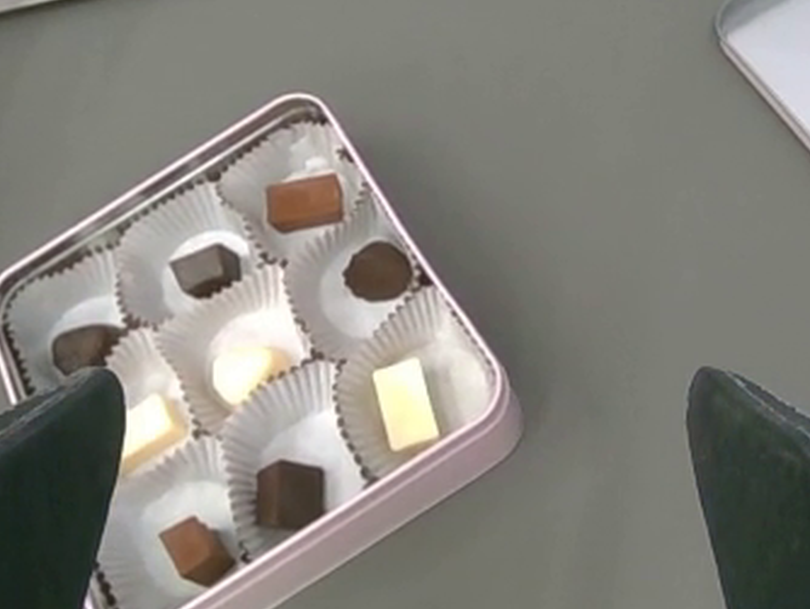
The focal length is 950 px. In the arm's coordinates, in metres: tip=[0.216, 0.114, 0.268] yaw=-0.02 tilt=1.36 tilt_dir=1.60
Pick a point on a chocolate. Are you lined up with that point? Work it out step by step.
Chocolate: at (289, 491)
Spot straight below the gripper: (553, 603)
Offset right in the image ≈ -0.103 m
Offset up in the image ≈ 0.043 m
Image right, in the arm's axes = (cos(yaw), sin(yaw)) = (cos(-0.02), sin(-0.02)) = (1.000, -0.020)
Image up, in the arm's axes = (-sin(yaw), cos(yaw)) = (0.020, 1.000)
Move = offset right * image right + offset up * image up = -0.103 * (1.000, -0.020) + 0.043 * (0.020, 1.000) = (-0.102, 0.045) m
New position = tip + move = (0.216, 0.114) + (-0.102, 0.045) = (0.114, 0.159) m
Length of the move = sqrt((-0.102)^2 + 0.045^2) = 0.111 m
Lined up (within 0.02 m)? 0.111 >= 0.02, so no
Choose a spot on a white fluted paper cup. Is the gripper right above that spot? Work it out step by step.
White fluted paper cup: at (289, 420)
Spot straight below the gripper: (553, 603)
Offset right in the image ≈ -0.108 m
Offset up in the image ≈ 0.076 m
Image right, in the arm's axes = (cos(yaw), sin(yaw)) = (cos(-0.02), sin(-0.02)) = (1.000, -0.020)
Image up, in the arm's axes = (-sin(yaw), cos(yaw)) = (0.020, 1.000)
Move = offset right * image right + offset up * image up = -0.108 * (1.000, -0.020) + 0.076 * (0.020, 1.000) = (-0.106, 0.078) m
New position = tip + move = (0.216, 0.114) + (-0.106, 0.078) = (0.110, 0.192) m
Length of the move = sqrt((-0.106)^2 + 0.078^2) = 0.132 m
Lined up (within 0.02 m)? 0.132 >= 0.02, so no
